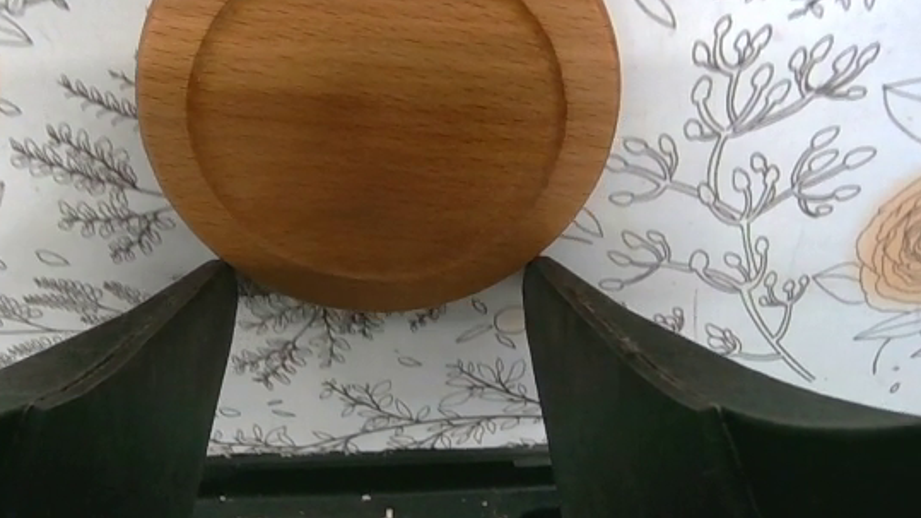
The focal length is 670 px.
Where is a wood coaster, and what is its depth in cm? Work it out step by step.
Location: (378, 69)
Endpoints: (137, 86), (617, 86)
Span in pixels = 617 - 137 = 480 px
Physical span: about 8.8 cm
Depth = focal length * physical span / span in pixels = 670 * 8.8 / 480 = 12.3 cm
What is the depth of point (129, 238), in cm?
14.8
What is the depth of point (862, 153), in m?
0.14
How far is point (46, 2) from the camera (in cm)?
12.1
